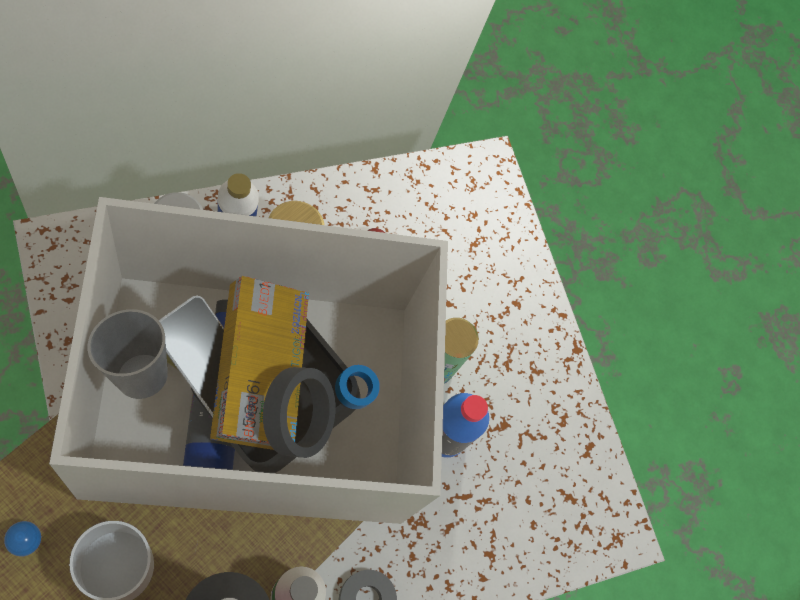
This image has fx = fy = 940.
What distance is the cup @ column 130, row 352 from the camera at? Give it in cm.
107.0 cm
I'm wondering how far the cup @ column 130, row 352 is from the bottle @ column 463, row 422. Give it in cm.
39.9 cm
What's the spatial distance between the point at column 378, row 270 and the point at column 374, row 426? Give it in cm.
21.2 cm
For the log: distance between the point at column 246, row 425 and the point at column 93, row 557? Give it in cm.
27.3 cm
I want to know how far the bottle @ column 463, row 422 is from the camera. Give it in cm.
112.7 cm
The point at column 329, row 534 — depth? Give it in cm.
117.5 cm
